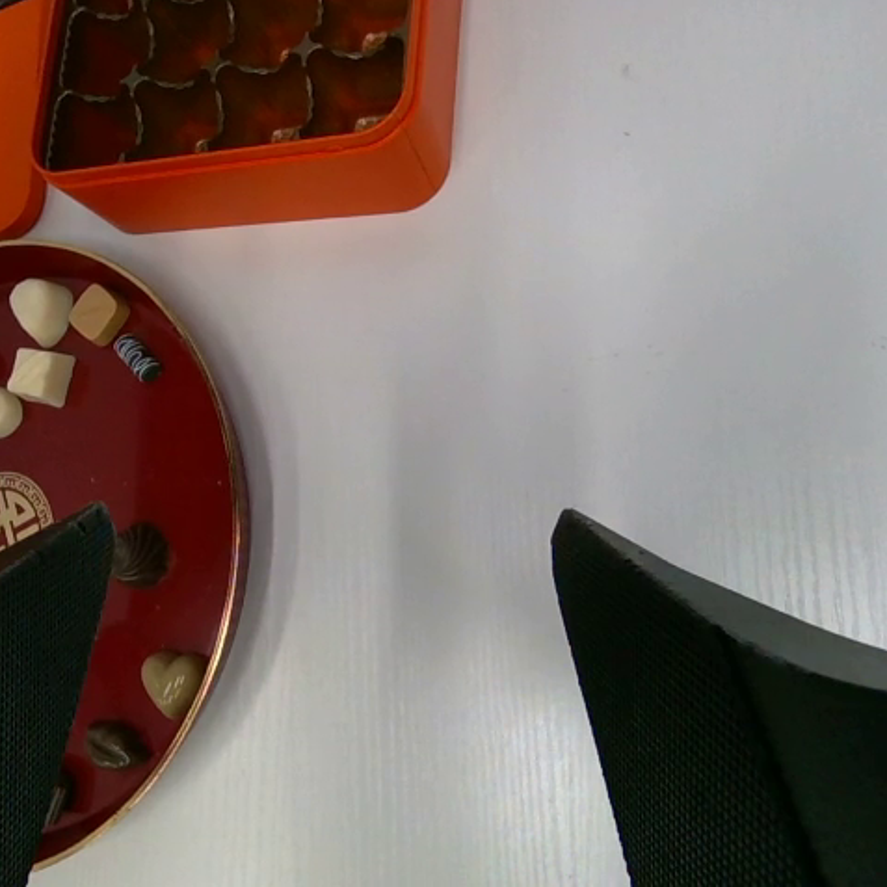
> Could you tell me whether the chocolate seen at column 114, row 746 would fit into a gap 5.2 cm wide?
Yep.
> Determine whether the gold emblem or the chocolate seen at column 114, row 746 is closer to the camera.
The chocolate.
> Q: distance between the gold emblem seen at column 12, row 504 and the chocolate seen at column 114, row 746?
About 13.4 cm.
